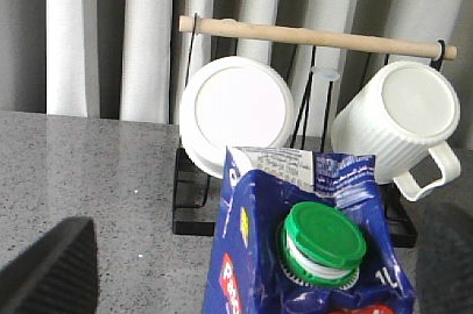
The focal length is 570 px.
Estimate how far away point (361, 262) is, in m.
0.211
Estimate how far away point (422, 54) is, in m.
0.509
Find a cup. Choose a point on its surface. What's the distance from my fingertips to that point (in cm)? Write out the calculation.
Where the fingertips would meet: at (265, 269), depth: about 11.6 cm
Cup: at (401, 119), depth: about 45.0 cm
Forward = object depth - fingertip depth = 45.0 - 11.6 = 33.4 cm
Right of the fingertips: about 10.5 cm
Down from the fingertips: about -2.3 cm
Distance = sqrt(forward^2 + right^2 + down^2) = sqrt(33.4^2 + 10.5^2 + (-2.3)^2) = 35.1 cm
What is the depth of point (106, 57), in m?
0.682
